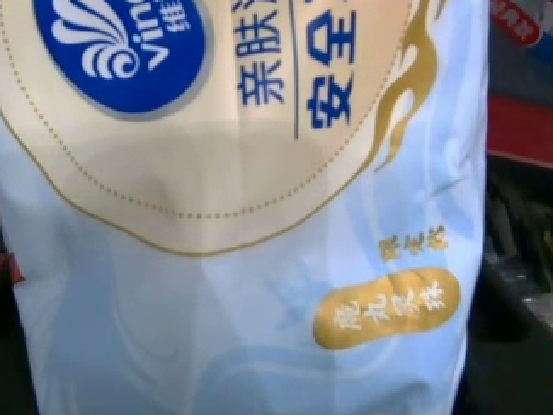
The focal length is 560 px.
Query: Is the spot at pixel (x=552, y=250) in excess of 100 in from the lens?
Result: Nope.
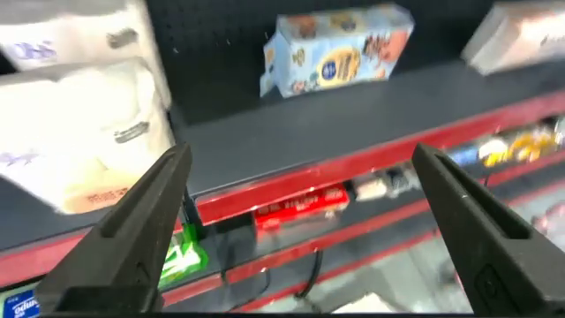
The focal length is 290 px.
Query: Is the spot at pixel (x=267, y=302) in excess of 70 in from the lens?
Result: Nope.
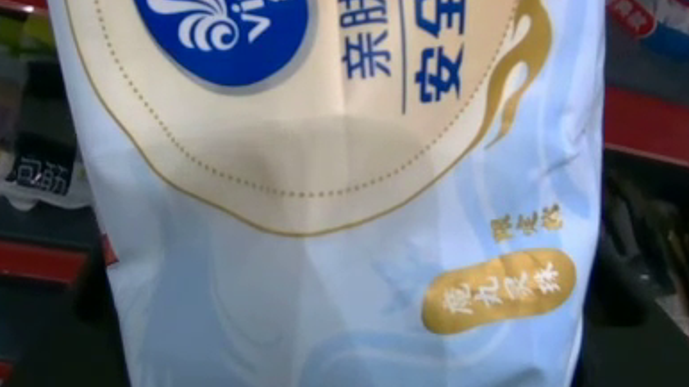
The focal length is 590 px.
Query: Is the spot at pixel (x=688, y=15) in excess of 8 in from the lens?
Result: Yep.
